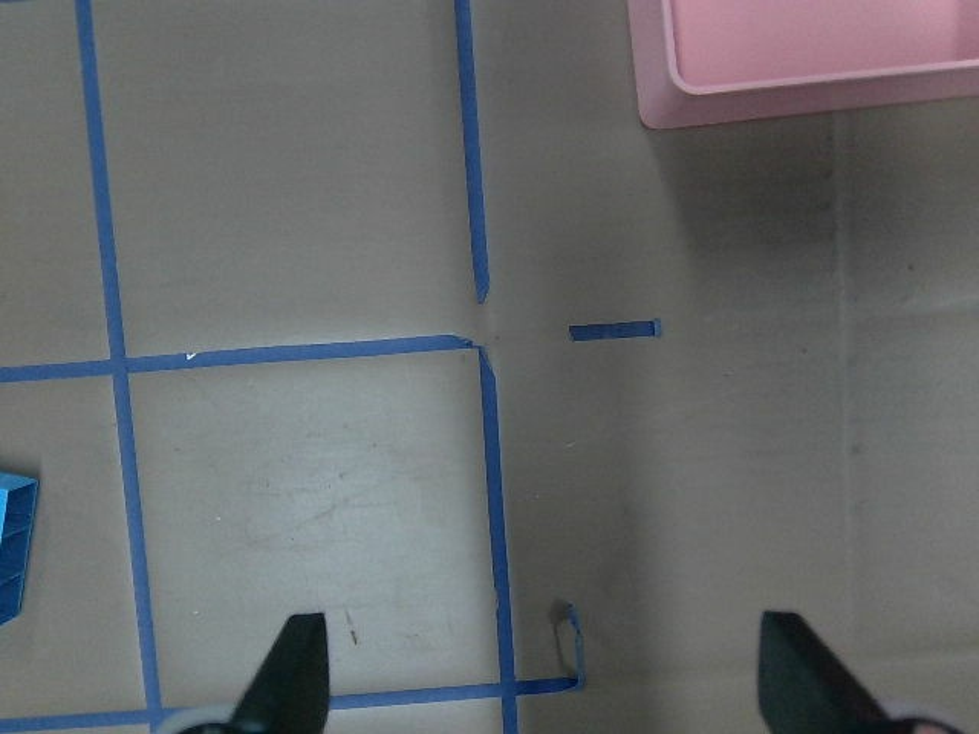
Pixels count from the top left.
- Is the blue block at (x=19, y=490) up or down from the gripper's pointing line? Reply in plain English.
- The gripper should go down.
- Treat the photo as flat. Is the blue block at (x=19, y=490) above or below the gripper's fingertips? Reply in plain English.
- In the photo, the blue block at (x=19, y=490) is above the gripper's fingertips.
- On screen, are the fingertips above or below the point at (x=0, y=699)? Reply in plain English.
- The fingertips appear above the point at (x=0, y=699) in the photo.
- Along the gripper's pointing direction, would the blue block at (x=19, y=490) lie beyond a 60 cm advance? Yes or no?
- No
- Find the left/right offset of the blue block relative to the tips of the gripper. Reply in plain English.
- About 31.9 cm to the left, I think.
